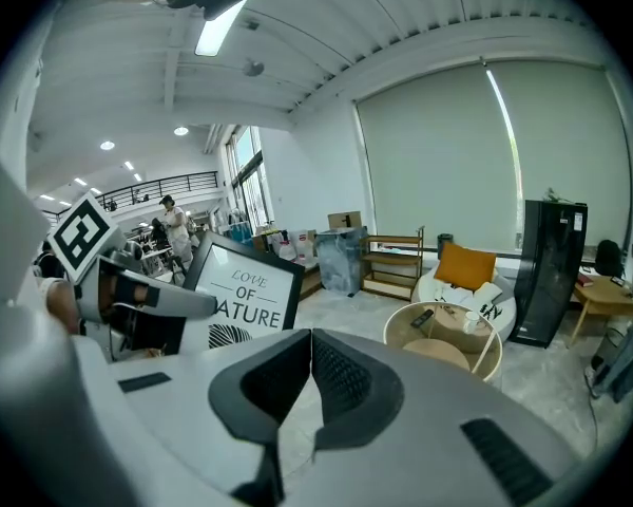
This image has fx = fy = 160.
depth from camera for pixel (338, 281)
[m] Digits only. 1.968
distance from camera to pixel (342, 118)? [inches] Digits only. 68.0
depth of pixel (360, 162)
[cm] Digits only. 183.9
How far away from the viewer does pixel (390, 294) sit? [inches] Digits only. 66.3
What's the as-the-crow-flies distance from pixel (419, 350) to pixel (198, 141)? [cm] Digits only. 847.0
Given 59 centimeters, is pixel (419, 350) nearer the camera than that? no
